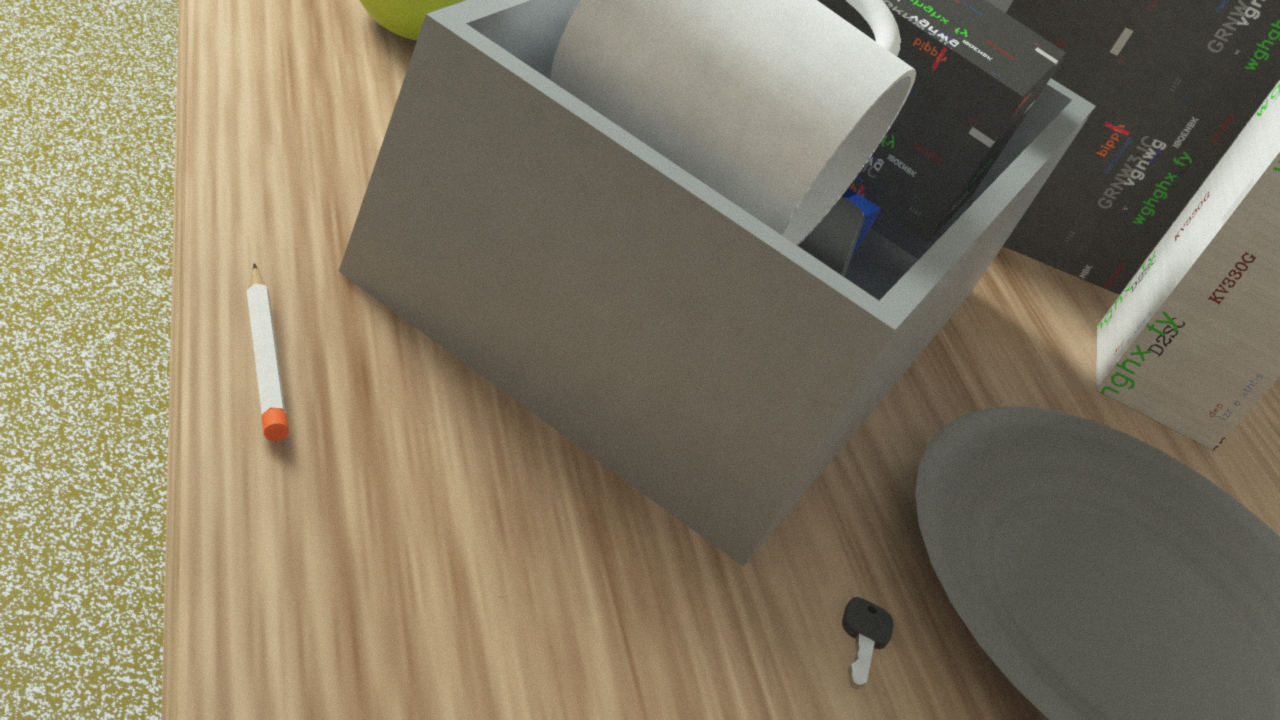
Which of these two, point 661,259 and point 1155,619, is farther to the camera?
point 1155,619

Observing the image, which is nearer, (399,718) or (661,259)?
(399,718)

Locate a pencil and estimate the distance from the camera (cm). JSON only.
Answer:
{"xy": [266, 359], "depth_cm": 52.7}

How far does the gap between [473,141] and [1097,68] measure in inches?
15.58

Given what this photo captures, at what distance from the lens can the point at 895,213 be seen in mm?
706

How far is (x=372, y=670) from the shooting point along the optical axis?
45.3cm

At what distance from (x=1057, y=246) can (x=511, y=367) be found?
405mm

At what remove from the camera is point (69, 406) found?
1331 mm

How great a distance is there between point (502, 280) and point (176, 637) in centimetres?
18.3

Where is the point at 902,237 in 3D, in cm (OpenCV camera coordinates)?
(14.0, -6.5, 79.0)

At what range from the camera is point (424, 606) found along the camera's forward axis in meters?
0.480

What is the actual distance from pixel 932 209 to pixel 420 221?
10.14 inches

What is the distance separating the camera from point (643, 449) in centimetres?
55.6

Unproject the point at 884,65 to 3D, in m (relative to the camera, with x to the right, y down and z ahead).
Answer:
(0.089, -0.108, 0.541)

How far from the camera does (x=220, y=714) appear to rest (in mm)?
421

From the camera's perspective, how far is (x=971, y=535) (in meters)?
0.609

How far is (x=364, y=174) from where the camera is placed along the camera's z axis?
0.654 meters

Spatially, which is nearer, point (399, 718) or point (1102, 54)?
point (399, 718)
